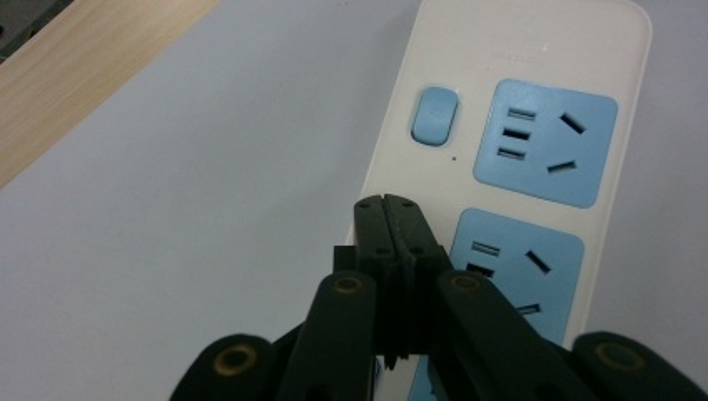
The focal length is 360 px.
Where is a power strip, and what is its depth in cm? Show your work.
Position in the image: (505, 136)
Edge pixels: (383, 124), (618, 178)
Apparent size = sqrt((618 - 383)^2 + (178 - 124)^2) = 241 px
Real size ≈ 7.0 cm
Depth = focal length * real size / apparent size = 360 * 7.0 / 241 = 10.5 cm
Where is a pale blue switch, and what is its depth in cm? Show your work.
Position in the image: (436, 106)
Edge pixels: (427, 145), (441, 90)
Apparent size = sqrt((441 - 427)^2 + (145 - 90)^2) = 57 px
Real size ≈ 1.8 cm
Depth = focal length * real size / apparent size = 360 * 1.8 / 57 = 11.4 cm
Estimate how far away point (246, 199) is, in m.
0.157
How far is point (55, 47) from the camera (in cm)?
22.7
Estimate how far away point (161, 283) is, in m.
0.156
